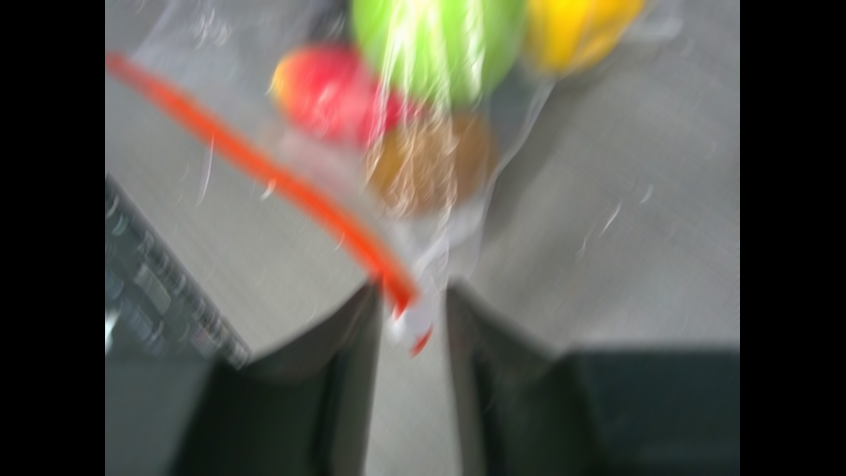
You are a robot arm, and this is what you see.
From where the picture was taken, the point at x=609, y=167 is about 24.5 centimetres away.
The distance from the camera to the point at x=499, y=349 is 8.1 centimetres.
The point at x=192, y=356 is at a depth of 3.5 centimetres.
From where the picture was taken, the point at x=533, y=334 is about 25.6 centimetres away.
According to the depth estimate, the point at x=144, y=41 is 36.9 centimetres from the camera.
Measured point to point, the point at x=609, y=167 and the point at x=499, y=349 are 20.6 centimetres apart.
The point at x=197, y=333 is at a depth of 34.0 centimetres.
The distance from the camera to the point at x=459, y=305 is 11.6 centimetres.
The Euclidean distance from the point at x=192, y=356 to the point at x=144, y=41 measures 45.9 centimetres.
